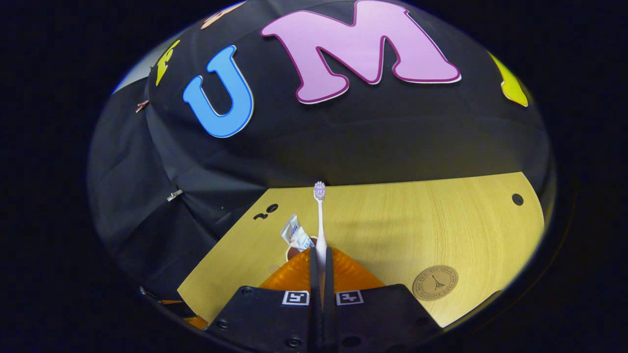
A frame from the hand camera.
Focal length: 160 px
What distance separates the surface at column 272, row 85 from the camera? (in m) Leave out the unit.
0.290
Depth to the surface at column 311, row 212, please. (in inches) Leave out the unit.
19.0
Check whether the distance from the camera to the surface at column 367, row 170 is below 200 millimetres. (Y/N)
N
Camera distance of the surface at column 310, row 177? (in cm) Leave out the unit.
53.2
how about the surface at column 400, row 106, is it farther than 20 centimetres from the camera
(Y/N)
Y
